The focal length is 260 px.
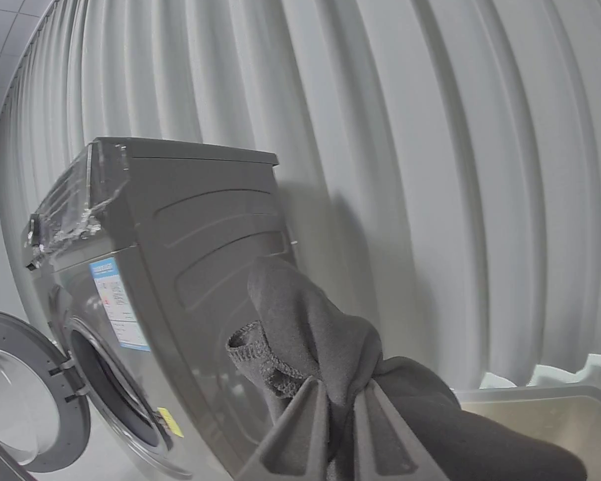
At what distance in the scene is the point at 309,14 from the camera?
1.940ft

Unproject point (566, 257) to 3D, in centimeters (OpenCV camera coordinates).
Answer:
(72.7, 4.8, 48.3)

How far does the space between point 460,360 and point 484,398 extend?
0.388 metres

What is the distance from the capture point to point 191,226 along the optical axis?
34.4 cm

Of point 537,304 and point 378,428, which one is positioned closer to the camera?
point 378,428

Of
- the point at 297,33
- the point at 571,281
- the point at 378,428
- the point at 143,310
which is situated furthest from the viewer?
the point at 297,33

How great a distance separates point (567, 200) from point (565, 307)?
32.0cm

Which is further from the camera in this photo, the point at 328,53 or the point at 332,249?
the point at 332,249

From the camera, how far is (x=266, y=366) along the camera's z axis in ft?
0.302

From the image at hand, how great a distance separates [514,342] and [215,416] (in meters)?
0.803

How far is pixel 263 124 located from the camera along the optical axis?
69.9cm

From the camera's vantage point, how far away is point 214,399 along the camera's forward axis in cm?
31.1

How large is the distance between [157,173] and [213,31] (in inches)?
30.39

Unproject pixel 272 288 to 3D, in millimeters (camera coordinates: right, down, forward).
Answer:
(-11, 19, 101)

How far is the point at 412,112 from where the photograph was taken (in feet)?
1.923

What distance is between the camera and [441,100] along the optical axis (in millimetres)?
516

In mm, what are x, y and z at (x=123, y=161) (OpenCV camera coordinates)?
(-203, -88, 258)

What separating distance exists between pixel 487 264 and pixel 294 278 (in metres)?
0.726

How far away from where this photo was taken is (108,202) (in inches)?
9.47

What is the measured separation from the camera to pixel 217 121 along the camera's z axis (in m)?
0.767

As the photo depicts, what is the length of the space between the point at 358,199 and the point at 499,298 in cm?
50.2

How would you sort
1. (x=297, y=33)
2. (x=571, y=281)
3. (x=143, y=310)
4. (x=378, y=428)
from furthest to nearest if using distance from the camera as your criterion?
(x=297, y=33)
(x=571, y=281)
(x=143, y=310)
(x=378, y=428)
